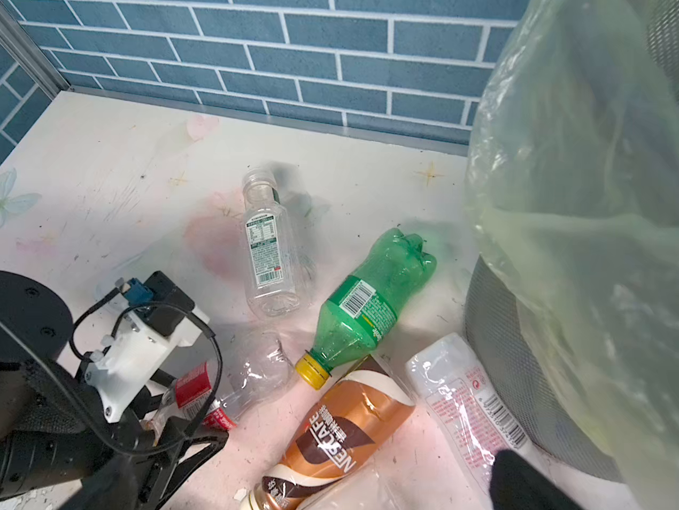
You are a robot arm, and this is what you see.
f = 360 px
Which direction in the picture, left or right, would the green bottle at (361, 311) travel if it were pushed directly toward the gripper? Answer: left
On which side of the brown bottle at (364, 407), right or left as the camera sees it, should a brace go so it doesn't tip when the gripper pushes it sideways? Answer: right
